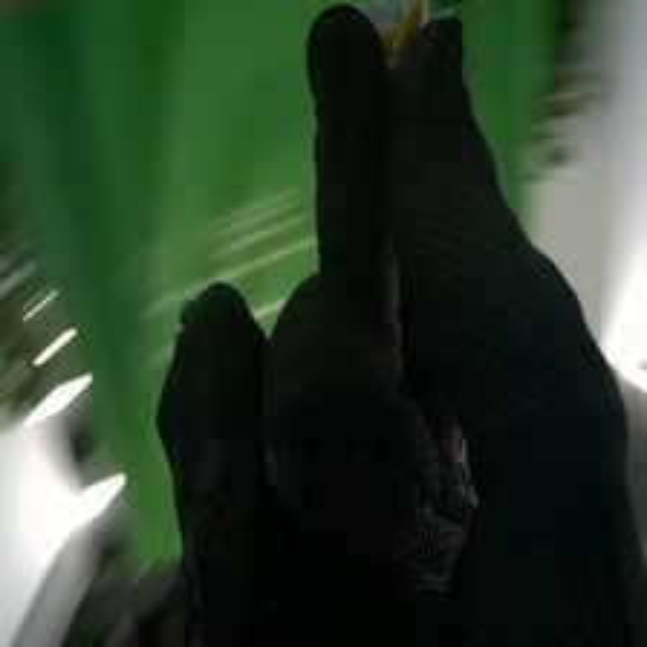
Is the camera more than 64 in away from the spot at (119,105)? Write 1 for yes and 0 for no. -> 0
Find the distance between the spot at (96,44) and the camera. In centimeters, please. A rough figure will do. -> Estimated at 110 cm.
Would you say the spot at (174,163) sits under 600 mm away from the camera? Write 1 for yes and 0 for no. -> 0
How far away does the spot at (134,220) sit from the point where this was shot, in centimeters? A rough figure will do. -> I'd say 124 cm.
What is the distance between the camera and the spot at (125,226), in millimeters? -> 1233 mm or so.
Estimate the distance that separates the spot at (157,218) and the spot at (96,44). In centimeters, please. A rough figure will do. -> approx 37 cm
